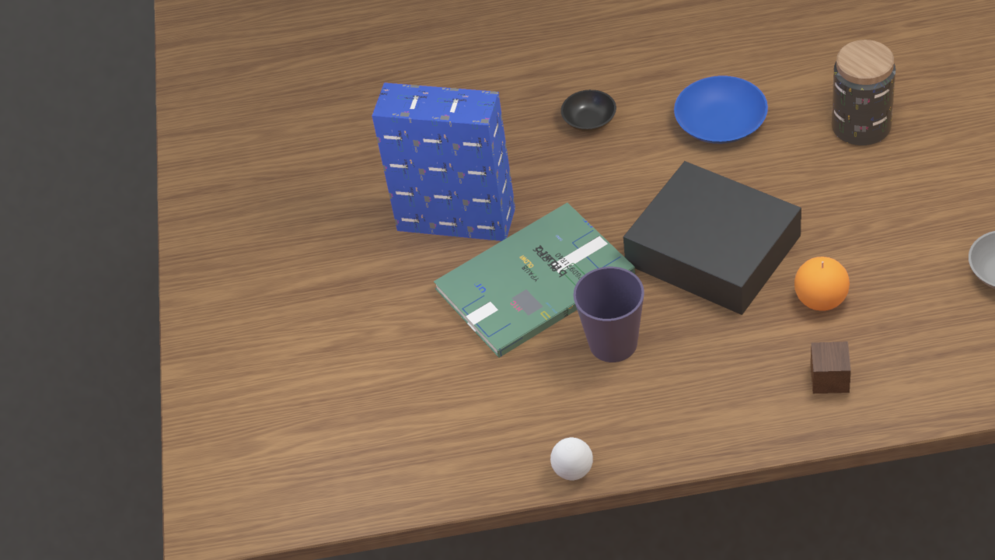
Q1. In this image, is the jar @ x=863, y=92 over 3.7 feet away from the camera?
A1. yes

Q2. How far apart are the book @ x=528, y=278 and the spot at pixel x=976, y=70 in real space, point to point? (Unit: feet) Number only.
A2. 2.3

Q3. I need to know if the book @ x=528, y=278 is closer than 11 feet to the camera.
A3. yes

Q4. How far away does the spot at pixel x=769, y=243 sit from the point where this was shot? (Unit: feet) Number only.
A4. 7.7

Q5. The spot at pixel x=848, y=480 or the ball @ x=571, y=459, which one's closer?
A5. ball @ x=571, y=459

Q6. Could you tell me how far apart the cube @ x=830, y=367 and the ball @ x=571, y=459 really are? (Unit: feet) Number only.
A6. 1.1

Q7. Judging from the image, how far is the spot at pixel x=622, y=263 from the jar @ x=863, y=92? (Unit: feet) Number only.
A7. 1.3

